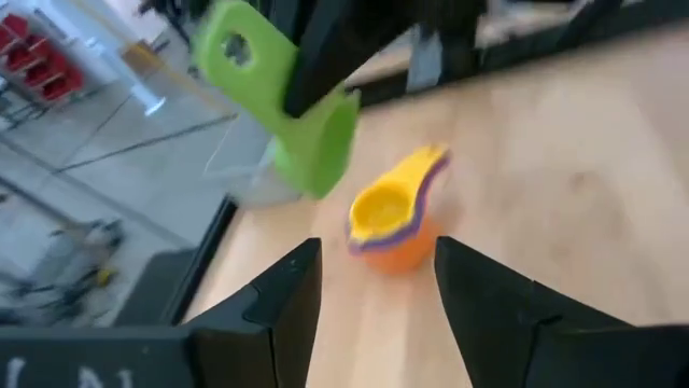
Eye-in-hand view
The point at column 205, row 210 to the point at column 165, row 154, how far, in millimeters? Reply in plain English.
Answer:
The distance from the point at column 205, row 210 to the point at column 165, row 154 is 1296 millimeters.
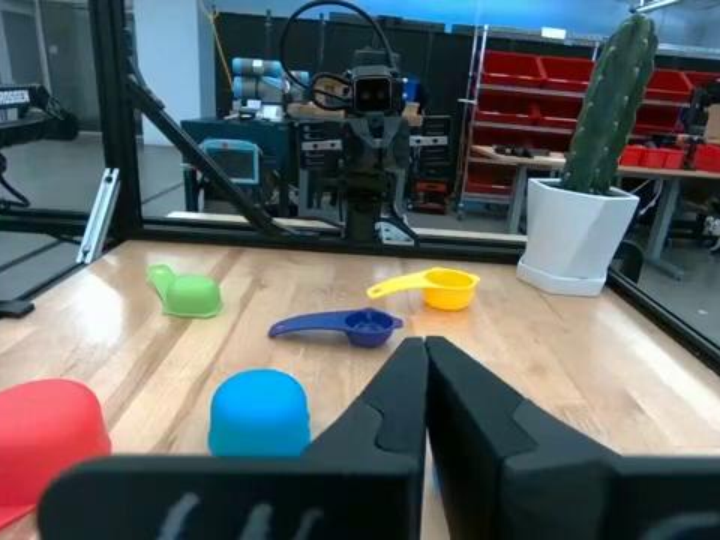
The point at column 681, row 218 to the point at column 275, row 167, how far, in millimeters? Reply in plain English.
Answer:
The distance from the point at column 681, row 218 to the point at column 275, row 167 is 3174 millimeters.
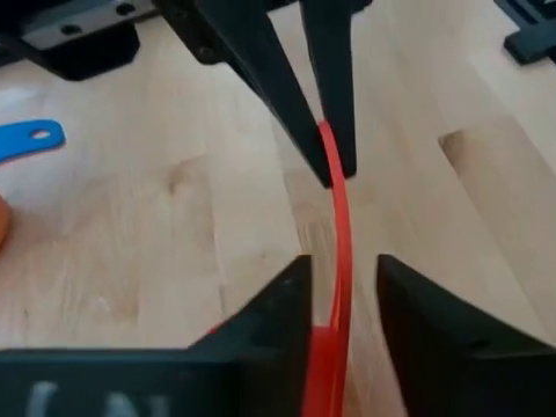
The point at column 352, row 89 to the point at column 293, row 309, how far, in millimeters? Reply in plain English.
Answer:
The distance from the point at column 352, row 89 to the point at column 293, row 309 is 71 millimeters.
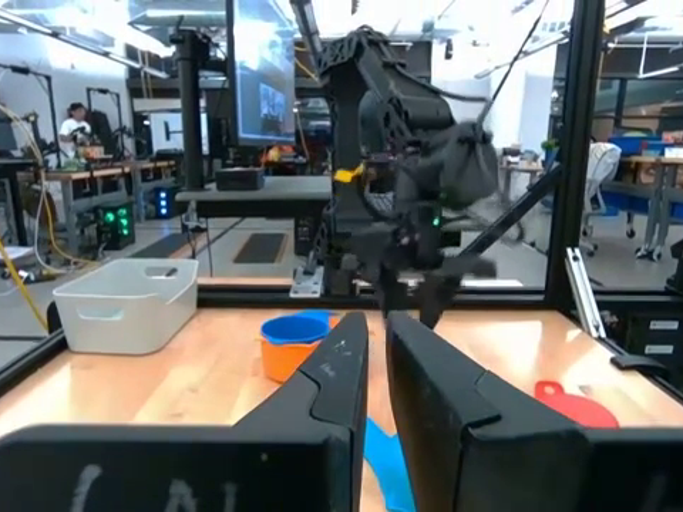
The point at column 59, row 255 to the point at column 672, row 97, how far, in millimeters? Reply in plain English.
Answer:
The distance from the point at column 59, row 255 to the point at column 672, row 97 is 6251 millimeters.
